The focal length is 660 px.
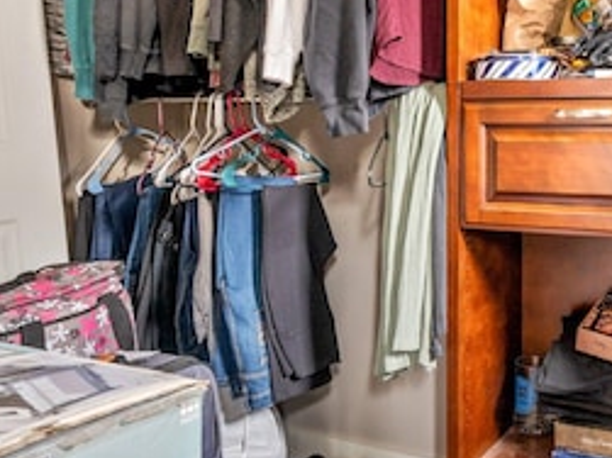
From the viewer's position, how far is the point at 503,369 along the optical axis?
1588 millimetres

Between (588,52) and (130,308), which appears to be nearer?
(588,52)

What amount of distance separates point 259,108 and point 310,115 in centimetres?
19

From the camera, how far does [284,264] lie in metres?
1.69

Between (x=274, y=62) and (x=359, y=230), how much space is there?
69 centimetres

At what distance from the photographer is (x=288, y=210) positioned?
169 centimetres

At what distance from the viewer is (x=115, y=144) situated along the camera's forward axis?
2018 millimetres

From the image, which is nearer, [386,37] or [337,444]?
[386,37]

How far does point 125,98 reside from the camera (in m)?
1.71

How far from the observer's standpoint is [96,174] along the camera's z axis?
195cm

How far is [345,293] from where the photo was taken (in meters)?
2.01

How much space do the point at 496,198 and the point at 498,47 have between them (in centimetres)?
36

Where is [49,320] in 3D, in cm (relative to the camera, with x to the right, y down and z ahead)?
(-44, 15, 143)

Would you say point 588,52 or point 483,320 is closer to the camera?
point 588,52

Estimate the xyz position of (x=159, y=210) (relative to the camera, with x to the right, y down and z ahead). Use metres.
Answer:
(-0.34, -0.06, 1.80)

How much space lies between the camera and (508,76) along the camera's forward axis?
4.02 ft

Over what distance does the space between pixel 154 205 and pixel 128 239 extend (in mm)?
137

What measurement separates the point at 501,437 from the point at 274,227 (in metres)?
0.73

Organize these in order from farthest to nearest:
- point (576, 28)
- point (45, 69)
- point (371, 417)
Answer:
1. point (371, 417)
2. point (45, 69)
3. point (576, 28)

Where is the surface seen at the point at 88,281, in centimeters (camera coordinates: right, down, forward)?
(-41, 9, 155)

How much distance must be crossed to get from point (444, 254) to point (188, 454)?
2.75 ft

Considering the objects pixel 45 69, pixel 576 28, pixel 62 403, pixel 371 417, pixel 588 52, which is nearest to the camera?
pixel 62 403

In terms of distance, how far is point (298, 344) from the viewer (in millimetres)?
1717
